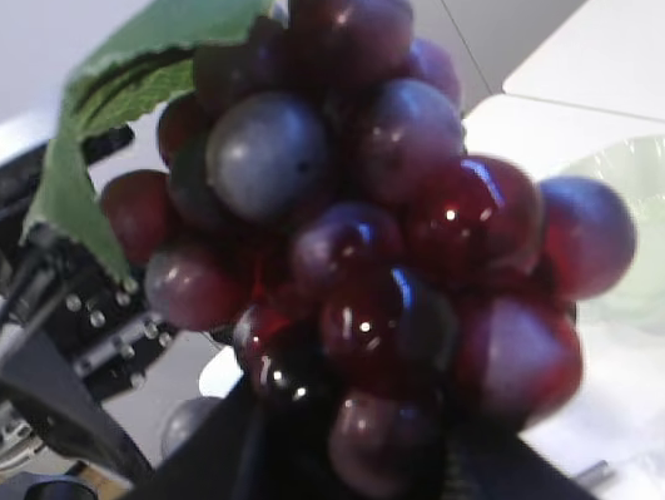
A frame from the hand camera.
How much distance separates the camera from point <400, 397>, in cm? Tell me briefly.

Point <400, 397> is at a depth of 8.6 cm.

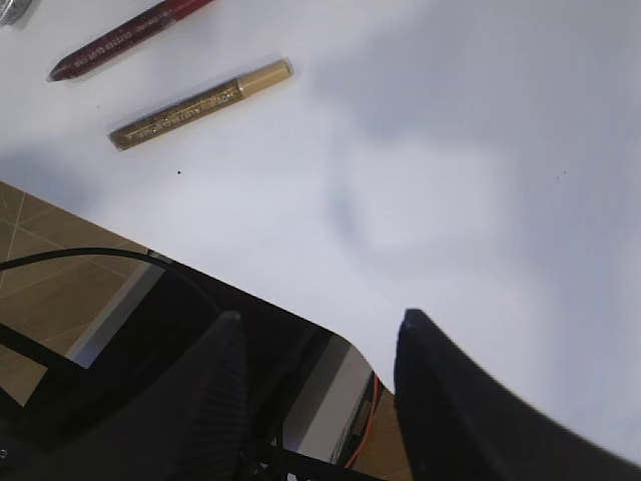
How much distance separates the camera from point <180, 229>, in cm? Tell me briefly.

Point <180, 229> is at a depth of 34.4 cm.

